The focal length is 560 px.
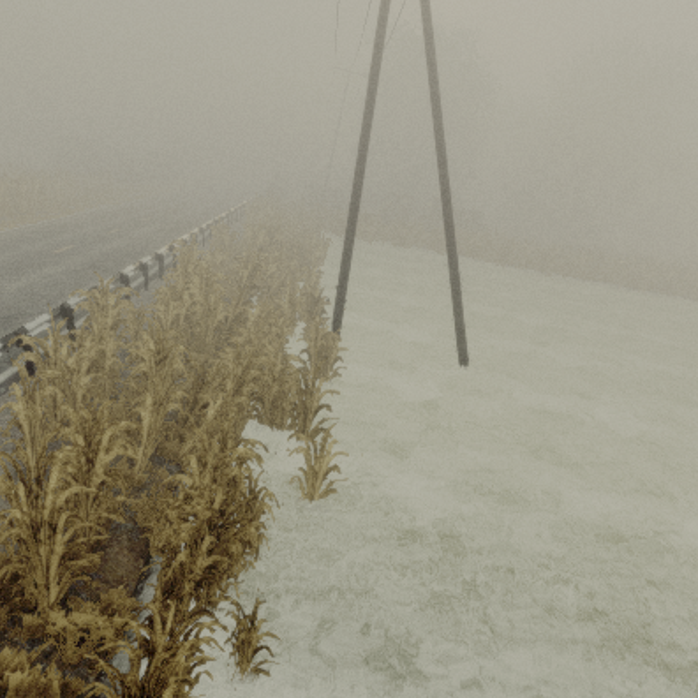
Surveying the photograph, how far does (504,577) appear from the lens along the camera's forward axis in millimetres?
7950

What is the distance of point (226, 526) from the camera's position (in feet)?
19.2

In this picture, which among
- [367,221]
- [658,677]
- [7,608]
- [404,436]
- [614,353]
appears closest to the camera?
[7,608]

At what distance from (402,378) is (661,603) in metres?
8.93

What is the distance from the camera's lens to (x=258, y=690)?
5540mm

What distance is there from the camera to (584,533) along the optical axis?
9.41 m

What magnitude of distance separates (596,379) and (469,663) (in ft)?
45.0

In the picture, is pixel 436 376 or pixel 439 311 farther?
pixel 439 311

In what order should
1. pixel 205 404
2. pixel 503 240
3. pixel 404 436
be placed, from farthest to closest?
1. pixel 503 240
2. pixel 404 436
3. pixel 205 404

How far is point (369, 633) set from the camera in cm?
652

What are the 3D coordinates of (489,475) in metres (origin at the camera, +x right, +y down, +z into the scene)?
(2.76, 2.52, 10.92)

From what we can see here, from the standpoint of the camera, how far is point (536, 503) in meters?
10.1

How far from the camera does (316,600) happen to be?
22.7 feet

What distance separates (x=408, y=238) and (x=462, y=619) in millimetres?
34864

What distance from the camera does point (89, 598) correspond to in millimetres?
5869

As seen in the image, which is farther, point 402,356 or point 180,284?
point 402,356

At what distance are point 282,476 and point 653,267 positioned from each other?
32656 millimetres

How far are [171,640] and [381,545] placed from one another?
4425mm

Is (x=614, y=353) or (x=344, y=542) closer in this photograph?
(x=344, y=542)
